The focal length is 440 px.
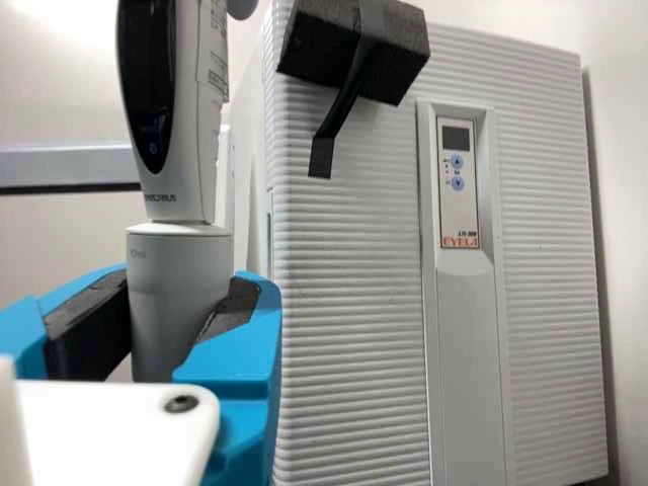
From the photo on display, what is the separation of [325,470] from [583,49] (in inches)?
17.23

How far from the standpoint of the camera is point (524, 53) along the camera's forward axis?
389mm

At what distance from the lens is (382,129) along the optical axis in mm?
359

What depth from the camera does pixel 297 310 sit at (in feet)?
1.135

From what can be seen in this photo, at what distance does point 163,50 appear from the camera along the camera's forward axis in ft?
0.330

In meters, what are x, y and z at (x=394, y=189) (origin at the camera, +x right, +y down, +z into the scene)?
(0.058, -0.044, 0.358)

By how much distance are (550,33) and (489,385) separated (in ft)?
1.175

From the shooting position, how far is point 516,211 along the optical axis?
0.376 metres

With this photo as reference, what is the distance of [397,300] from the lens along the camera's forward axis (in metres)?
0.355

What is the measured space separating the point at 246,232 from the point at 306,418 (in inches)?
7.63

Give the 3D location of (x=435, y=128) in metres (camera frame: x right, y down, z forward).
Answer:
(0.093, -0.096, 0.366)

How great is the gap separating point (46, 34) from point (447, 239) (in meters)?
0.865

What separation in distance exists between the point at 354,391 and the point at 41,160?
0.353 metres

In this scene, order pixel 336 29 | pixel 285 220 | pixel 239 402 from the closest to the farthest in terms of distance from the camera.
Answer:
pixel 239 402, pixel 336 29, pixel 285 220

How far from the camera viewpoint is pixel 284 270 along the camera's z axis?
348mm

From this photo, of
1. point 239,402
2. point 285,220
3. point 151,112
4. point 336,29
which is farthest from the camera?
point 285,220

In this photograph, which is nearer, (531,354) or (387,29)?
(387,29)

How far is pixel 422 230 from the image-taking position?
1.176 ft

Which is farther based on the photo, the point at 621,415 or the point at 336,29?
the point at 621,415

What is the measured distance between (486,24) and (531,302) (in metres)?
0.370

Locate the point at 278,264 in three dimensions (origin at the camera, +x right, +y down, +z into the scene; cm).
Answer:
(-3.6, 1.7, 35.0)

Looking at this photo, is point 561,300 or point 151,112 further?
point 561,300

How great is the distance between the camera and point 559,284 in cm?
37.9
